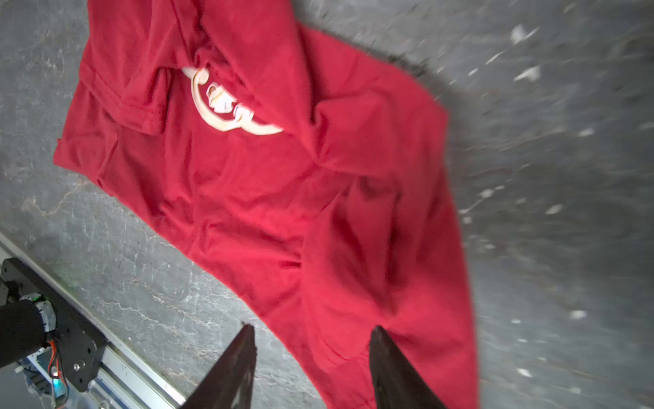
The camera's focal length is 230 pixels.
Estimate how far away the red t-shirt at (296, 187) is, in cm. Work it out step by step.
Real span ≈ 21.6 cm
Opposite edges: (217, 277), (400, 71)
Apparent span = √((400 - 217)² + (277 - 71)²) = 276 px
Depth = focal length · real span / apparent span = 230 · 21.6 / 276 = 18.0 cm
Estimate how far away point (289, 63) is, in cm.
16.7
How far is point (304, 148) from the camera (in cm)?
18.2
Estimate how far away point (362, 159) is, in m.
0.160
